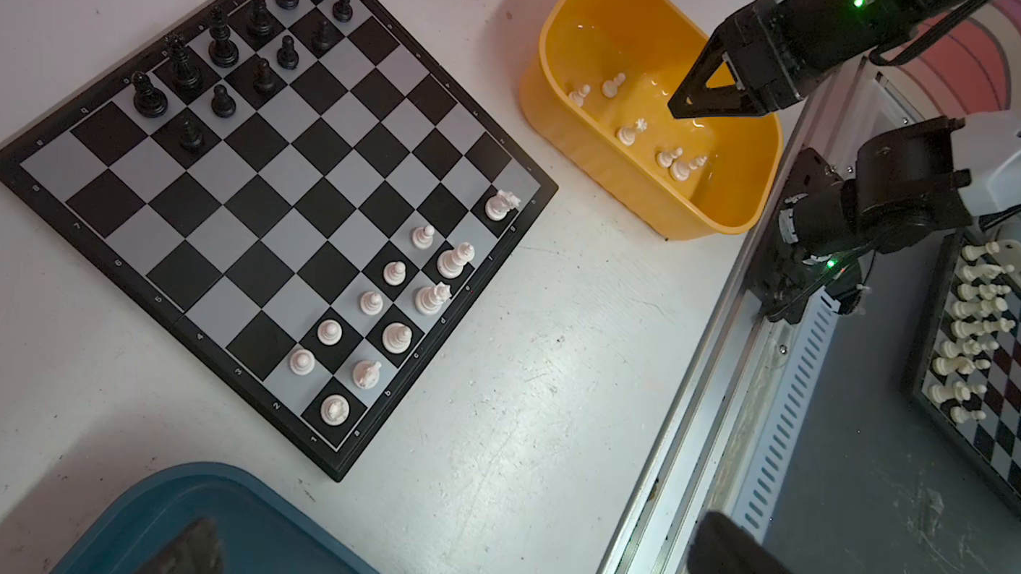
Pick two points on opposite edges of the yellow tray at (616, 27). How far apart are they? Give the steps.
Real size ≈ 25.4 cm
Edge pixels: (548, 18), (764, 203)
Size in pixels = √((764 - 548)² + (203 - 18)²) = 284 px
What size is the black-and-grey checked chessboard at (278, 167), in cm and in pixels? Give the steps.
Real size ≈ 28.5 cm
Edge pixels: (145, 47), (454, 326)
Size in pixels = √((454 - 145)² + (326 - 47)²) = 416 px
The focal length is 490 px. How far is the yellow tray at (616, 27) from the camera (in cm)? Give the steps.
Distance from the camera = focal length × real size / size in pixels = 490 × 25.4 / 284 = 43.8 cm
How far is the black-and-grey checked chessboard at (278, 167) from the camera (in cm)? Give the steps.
Distance from the camera = focal length × real size / size in pixels = 490 × 28.5 / 416 = 33.6 cm
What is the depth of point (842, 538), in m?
0.458
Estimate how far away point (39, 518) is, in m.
0.278
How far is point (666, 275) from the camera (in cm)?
46.1
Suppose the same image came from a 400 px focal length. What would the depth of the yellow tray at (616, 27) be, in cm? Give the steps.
Distance from the camera = focal length × real size / size in pixels = 400 × 25.4 / 284 = 35.8 cm
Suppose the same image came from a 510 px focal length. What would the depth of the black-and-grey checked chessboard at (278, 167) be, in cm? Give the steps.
Distance from the camera = focal length × real size / size in pixels = 510 × 28.5 / 416 = 34.9 cm
